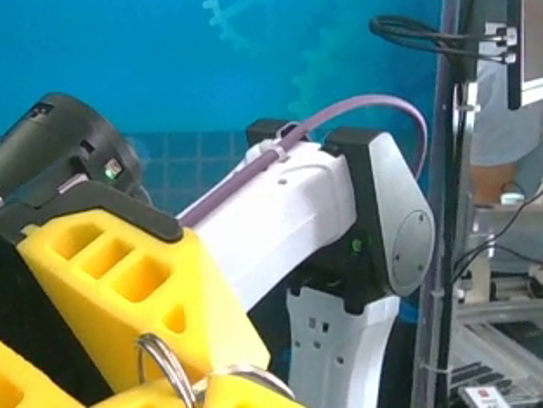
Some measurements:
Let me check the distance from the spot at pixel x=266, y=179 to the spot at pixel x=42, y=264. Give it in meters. 0.246 m
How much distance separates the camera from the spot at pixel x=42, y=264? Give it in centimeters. 13.7 cm
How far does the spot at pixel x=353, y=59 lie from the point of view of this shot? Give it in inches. 30.4 in
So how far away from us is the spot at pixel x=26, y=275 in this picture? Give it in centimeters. 15.6 cm
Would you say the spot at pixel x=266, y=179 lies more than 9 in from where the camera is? Yes
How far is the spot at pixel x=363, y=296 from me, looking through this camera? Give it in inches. 16.8 in
